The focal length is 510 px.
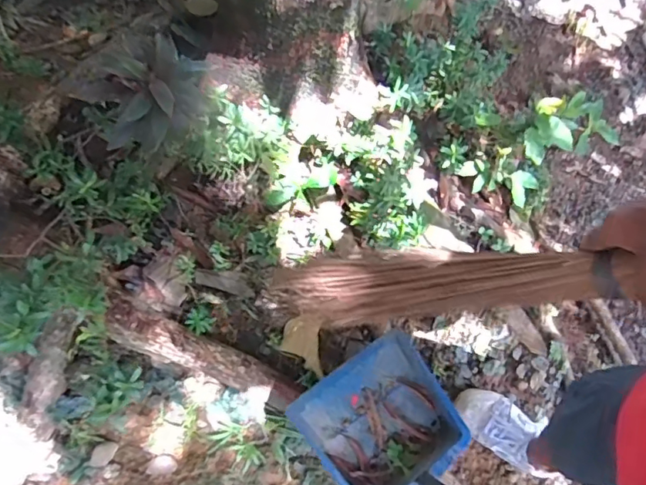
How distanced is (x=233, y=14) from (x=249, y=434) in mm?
828

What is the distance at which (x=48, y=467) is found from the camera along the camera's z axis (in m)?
1.104

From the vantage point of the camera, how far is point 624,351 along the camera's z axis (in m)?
1.320

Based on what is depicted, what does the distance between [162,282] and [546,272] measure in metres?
0.815

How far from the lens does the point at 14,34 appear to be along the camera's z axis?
1321 mm

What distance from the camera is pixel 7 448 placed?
3.606 ft

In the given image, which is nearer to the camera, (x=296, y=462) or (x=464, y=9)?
(x=296, y=462)

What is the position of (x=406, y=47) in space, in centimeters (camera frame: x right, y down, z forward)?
(19.4, -45.2, 116.0)

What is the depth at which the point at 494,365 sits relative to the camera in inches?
46.76

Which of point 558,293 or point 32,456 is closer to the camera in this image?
point 558,293

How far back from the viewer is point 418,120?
125.4cm

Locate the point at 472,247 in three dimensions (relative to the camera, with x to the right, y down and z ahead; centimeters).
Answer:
(35.9, 1.3, 121.1)

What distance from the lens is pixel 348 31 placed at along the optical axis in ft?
3.154

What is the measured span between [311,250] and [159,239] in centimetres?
33.0

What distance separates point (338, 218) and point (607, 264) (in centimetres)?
72.9

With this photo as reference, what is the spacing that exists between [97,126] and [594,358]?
1.250m

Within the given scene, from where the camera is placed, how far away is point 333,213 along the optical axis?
3.713ft

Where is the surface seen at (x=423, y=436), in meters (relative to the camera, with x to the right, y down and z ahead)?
(0.195, 0.374, 1.004)

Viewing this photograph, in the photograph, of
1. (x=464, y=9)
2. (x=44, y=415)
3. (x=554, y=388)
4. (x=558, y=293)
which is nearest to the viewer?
(x=558, y=293)

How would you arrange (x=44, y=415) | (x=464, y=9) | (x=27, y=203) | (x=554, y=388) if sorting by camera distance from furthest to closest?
1. (x=464, y=9)
2. (x=554, y=388)
3. (x=44, y=415)
4. (x=27, y=203)

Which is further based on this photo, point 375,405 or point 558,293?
point 375,405

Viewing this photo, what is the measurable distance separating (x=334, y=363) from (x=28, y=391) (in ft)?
1.992

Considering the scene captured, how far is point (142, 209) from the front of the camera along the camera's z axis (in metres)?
0.954
